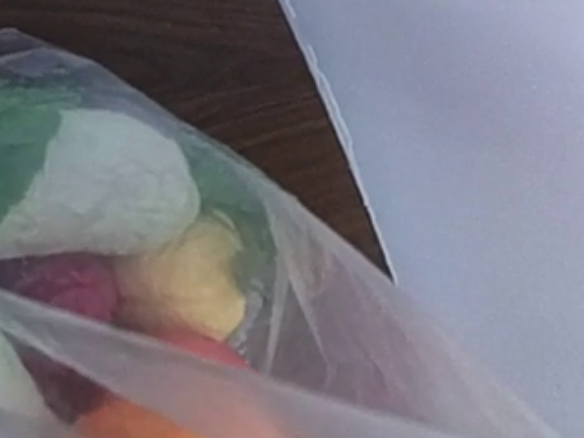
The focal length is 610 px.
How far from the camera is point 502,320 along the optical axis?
525 millimetres

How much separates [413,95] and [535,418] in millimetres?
314

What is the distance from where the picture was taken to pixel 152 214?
0.22m

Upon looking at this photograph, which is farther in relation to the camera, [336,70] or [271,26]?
[336,70]

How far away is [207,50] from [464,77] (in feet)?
0.74

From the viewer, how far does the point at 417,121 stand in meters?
0.54

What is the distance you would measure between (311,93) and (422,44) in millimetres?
112

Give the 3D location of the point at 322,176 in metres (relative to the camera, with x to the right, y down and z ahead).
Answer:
(0.024, -0.034, 0.482)

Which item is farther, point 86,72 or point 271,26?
point 271,26

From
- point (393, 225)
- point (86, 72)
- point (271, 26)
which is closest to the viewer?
point (86, 72)

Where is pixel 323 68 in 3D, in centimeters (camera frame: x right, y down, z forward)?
(3.1, -14.3, 57.3)

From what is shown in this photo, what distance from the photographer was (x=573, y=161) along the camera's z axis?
18.58 inches

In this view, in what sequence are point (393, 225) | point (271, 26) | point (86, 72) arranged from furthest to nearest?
point (393, 225)
point (271, 26)
point (86, 72)

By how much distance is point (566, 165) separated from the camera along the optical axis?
0.48m

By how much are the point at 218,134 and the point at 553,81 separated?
0.919 feet

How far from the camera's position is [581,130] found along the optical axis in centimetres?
46.5

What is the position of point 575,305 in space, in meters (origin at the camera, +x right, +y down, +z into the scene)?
(0.245, 0.070, 0.487)

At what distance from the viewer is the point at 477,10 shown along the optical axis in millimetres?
490

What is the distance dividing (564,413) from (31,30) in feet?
1.72

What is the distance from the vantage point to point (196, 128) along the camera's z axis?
1.257ft

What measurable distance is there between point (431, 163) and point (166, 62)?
26.1 centimetres

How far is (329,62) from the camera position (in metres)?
0.57

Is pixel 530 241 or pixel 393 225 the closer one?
pixel 530 241
